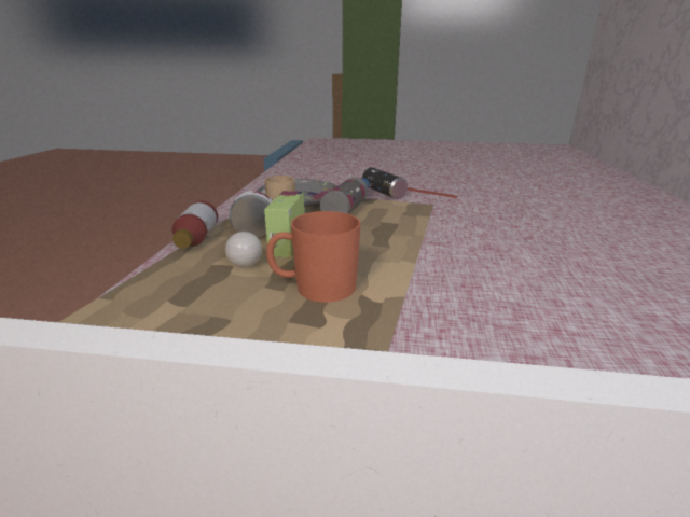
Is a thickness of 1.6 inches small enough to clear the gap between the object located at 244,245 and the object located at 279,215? No
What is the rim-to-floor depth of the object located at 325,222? Approx. 3.8 inches
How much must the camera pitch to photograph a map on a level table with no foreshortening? Approx. 65 deg
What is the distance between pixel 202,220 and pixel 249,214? Approx. 3.2 inches
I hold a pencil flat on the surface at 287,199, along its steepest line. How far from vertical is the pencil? Approx. 89 deg
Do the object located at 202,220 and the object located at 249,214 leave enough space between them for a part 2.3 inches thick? No
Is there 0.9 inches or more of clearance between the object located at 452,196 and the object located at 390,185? Yes
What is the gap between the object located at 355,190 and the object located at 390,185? Approx. 1.1 inches
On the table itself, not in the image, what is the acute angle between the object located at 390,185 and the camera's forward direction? Approx. 30 deg
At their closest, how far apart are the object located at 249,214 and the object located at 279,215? Approx. 0.3 inches
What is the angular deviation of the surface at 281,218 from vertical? Approx. 0 deg
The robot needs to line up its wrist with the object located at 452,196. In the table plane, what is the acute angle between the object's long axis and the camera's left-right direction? Approx. 32 deg
